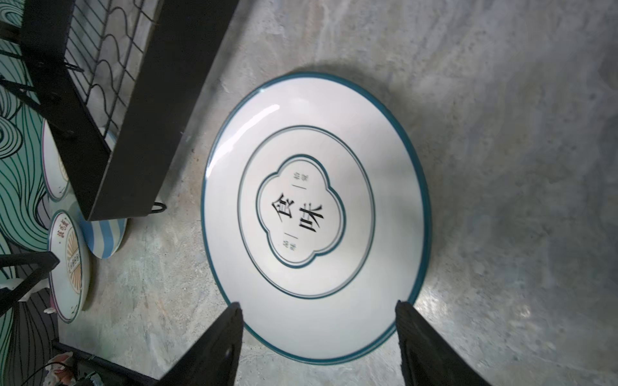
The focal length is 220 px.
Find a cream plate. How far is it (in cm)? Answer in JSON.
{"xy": [316, 216], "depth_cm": 17.5}
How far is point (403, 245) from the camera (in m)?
0.137
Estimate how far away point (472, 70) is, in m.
0.128
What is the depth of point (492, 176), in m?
0.124
